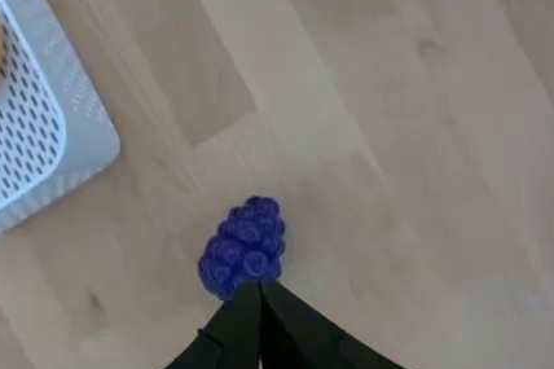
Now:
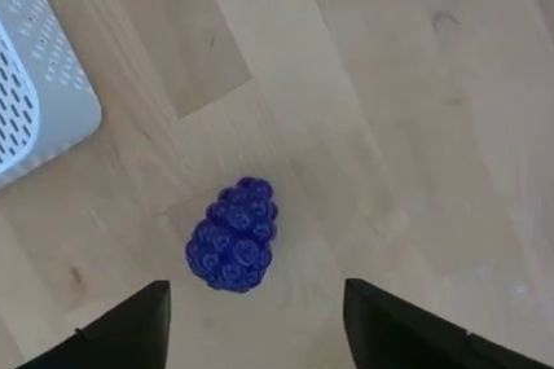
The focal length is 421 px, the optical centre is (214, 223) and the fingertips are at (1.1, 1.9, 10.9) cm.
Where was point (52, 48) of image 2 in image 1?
[78, 86]
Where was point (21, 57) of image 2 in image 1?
[51, 86]
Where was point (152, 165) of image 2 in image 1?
[166, 191]
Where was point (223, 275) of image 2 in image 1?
[234, 286]
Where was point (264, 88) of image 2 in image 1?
[269, 116]
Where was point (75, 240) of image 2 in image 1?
[95, 265]
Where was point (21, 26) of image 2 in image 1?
[52, 63]
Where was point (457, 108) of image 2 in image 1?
[450, 128]
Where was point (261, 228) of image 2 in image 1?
[269, 242]
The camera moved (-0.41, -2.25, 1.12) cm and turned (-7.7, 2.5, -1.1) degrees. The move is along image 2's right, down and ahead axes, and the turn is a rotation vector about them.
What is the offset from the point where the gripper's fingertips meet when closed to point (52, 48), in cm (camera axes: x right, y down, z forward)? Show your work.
Same point in image 1: (78, 86)
Lens distortion: small
With the camera's turn undone = (78, 86) rotated by (7.7, -2.5, 1.1) degrees = (52, 14)
Shift in y = 14 − 48 = -34 px
Pixels from centre = 14 − 223 = -209 px
Depth = (focal length × move down − pixels from centre × move ahead) / shift = (421 × (-2.25) − (-209) × 1.12) / (-34) = (-947.25 − (-234.08)) / (-34) = -713.17 / (-34) = 21.0 cm
Right of the camera = (x − centre x) × depth / focal length = (52 − 214) × 21.0 / 421 = -8.1 cm
Down from the camera = (y − centre y) × depth / focal length = (48 − 223) × 21.0 / 421 = -8.7 cm
From the fingertips = (right, down, depth) − fingertips = (-8.1, -8.7, 21.0) − (1.1, 1.9, 10.9) = (-9.2, -10.6, 10.1) cm
Between the fingers? no
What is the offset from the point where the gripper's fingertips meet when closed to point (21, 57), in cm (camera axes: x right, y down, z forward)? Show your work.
Same point in image 1: (51, 86)
Lens distortion: small
With the camera's turn undone = (51, 86) rotated by (7.7, -2.5, 1.1) degrees = (23, 13)
Shift in y = 13 − 57 = -44 px
Pixels from centre = 13 − 223 = -210 px
Depth = (focal length × move down − pixels from centre × move ahead) / shift = (421 × (-2.25) − (-210) × 1.12) / (-44) = (-947.25 − (-235.2)) / (-44) = -712.05 / (-44) = 16.2 cm
Right of the camera = (x − centre x) × depth / focal length = (21 − 214) × 16.2 / 421 = -7.4 cm
Down from the camera = (y − centre y) × depth / focal length = (57 − 223) × 16.2 / 421 = -6.4 cm
From the fingertips = (right, down, depth) − fingertips = (-7.4, -6.4, 16.2) − (1.1, 1.9, 10.9) = (-8.5, -8.3, 5.3) cm
Between the fingers? no
